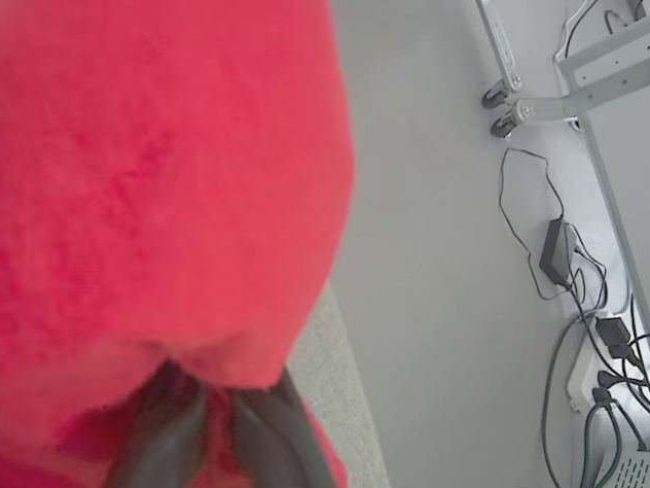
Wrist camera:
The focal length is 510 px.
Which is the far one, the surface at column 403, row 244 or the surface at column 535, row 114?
The surface at column 535, row 114

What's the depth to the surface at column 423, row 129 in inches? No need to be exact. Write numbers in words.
Thirty-four inches

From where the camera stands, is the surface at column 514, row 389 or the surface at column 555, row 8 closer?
The surface at column 514, row 389

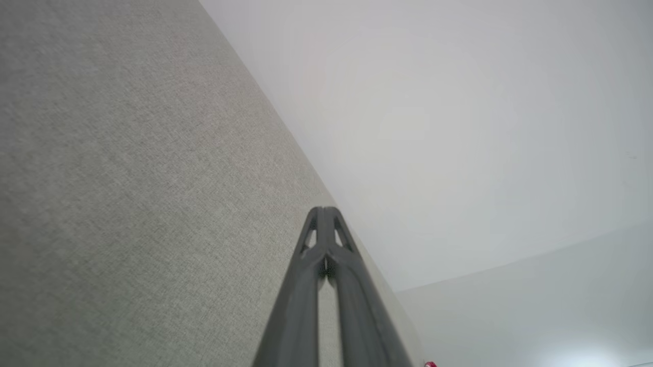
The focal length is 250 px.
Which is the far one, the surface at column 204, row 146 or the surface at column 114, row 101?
The surface at column 204, row 146

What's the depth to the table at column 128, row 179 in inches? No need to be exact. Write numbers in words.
Six inches

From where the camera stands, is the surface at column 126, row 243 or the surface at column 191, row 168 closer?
The surface at column 126, row 243

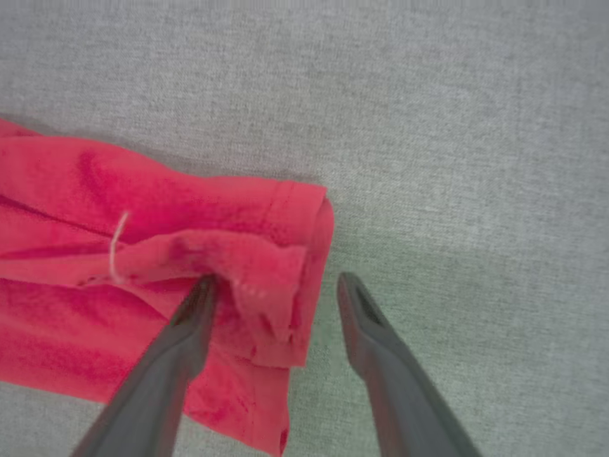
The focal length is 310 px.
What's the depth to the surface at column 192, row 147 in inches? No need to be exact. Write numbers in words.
Five inches

